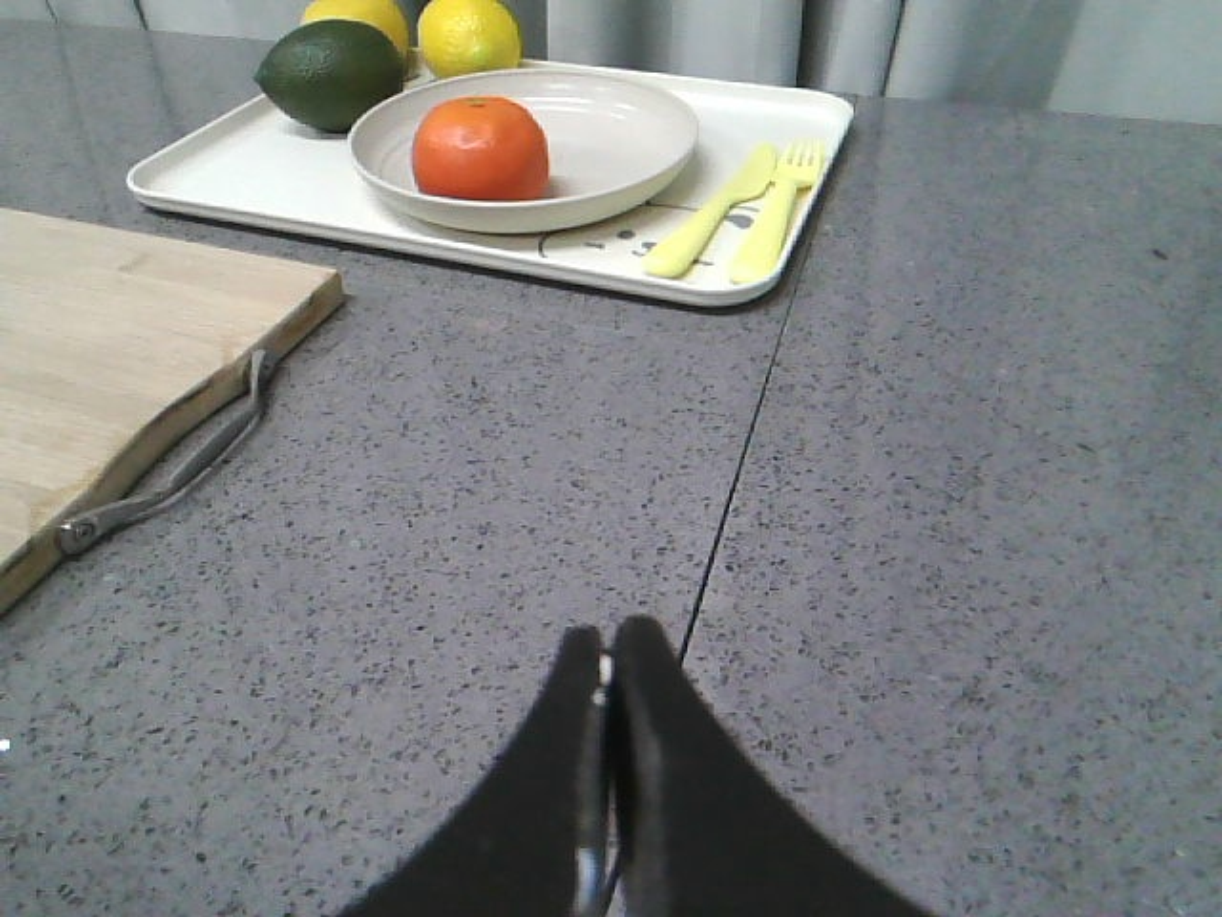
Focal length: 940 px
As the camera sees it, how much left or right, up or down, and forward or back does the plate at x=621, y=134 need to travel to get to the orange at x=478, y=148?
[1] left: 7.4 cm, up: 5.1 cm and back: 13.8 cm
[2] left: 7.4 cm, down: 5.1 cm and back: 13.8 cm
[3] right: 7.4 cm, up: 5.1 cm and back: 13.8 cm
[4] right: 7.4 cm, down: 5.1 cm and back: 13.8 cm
2
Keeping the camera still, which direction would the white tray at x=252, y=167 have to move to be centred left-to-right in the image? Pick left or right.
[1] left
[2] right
2
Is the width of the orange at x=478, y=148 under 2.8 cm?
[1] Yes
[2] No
2
